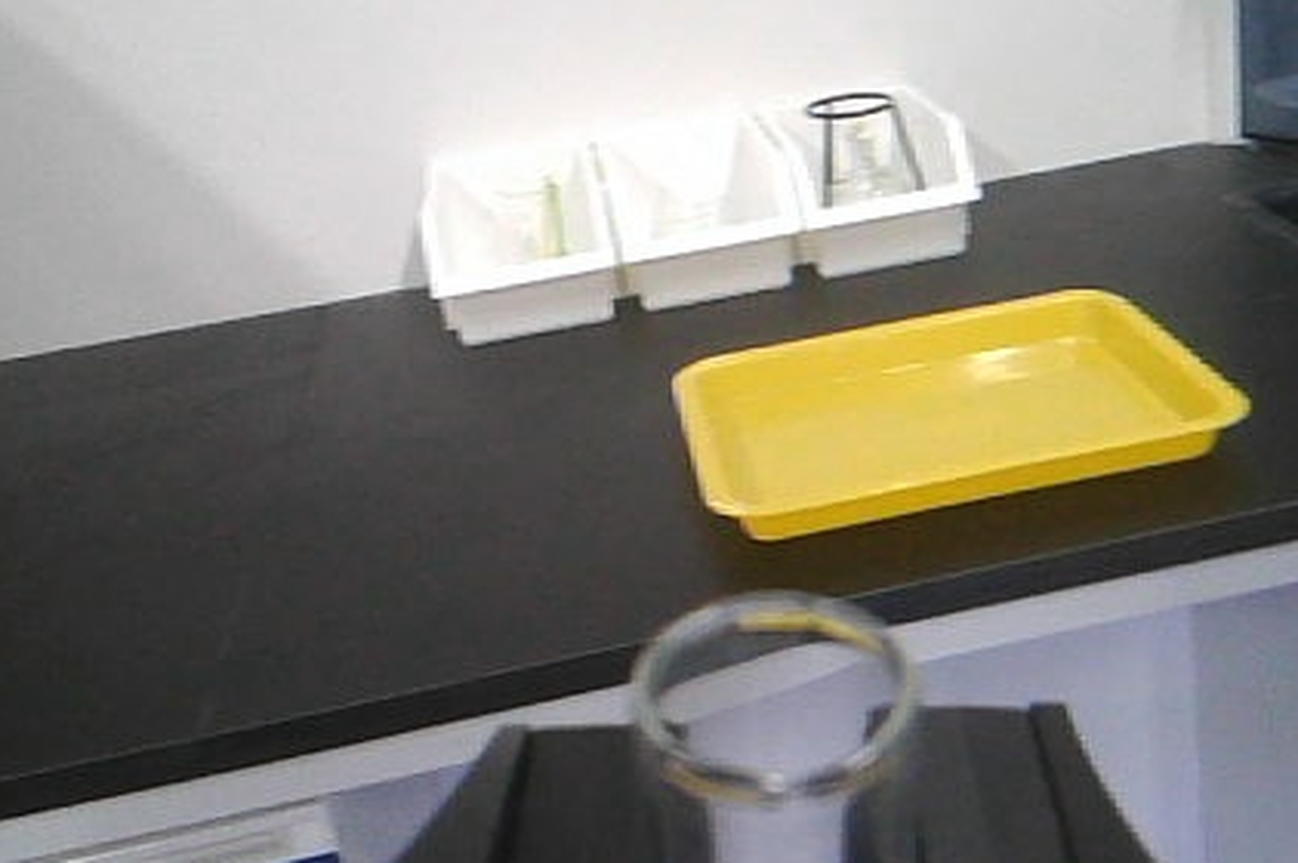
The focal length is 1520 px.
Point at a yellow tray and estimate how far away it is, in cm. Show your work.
Location: (1043, 389)
Edges: (690, 458), (1199, 358)
Apparent span = √((1199 - 690)² + (458 - 358)²) = 519 px
Actual span ≈ 32.7 cm
Depth = focal length · actual span / apparent span = 1520 · 32.7 / 519 = 95.8 cm
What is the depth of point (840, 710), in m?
0.105
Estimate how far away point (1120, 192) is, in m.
1.422
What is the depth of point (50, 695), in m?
0.844
